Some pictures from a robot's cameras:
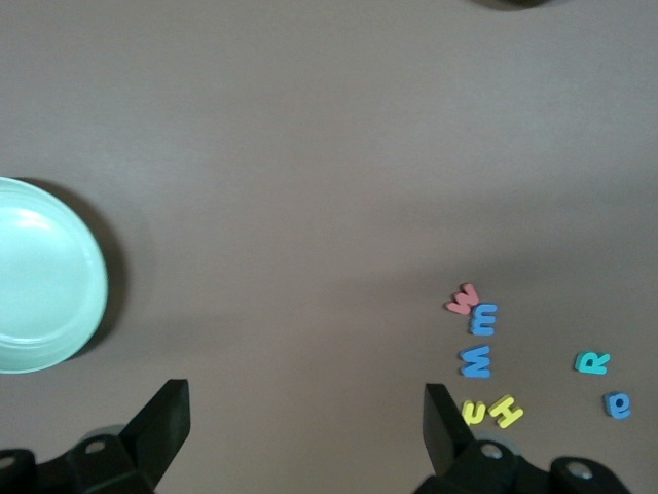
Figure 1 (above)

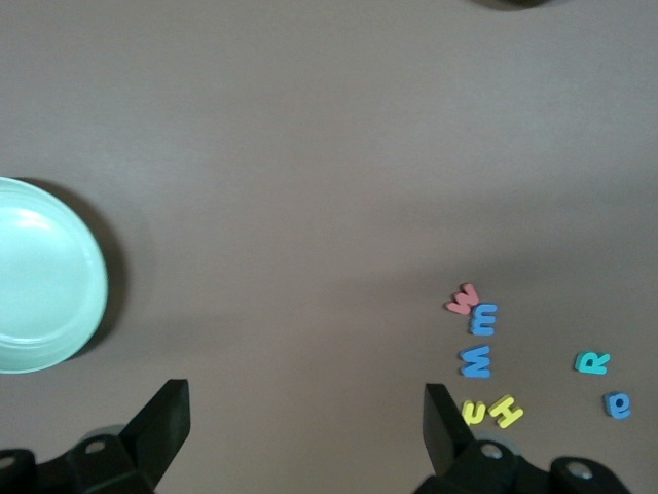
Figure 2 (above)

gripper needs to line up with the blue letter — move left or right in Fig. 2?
Right.
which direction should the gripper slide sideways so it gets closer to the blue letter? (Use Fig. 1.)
Right.
